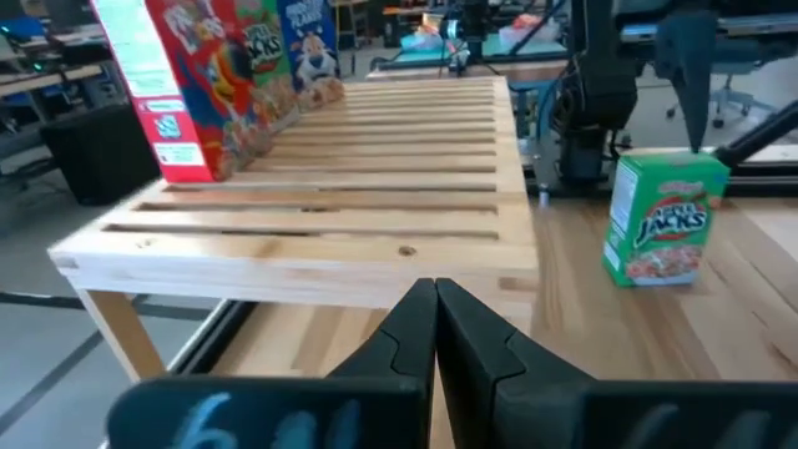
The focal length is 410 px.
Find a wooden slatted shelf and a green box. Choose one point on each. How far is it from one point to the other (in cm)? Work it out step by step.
Wooden slatted shelf: at (337, 187), depth: about 25.4 cm
Green box: at (658, 218), depth: about 35.6 cm
Gap across the image: about 27.0 cm
Depth gap = 35.6 - 25.4 = 10.2 cm
Total distance = sqrt(gap across the image^2 + depth gap^2) = sqrt(27.0^2 + 10.2^2) = 28.9 cm
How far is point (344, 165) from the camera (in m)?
0.281
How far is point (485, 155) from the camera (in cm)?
28.0
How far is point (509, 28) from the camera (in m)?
1.933
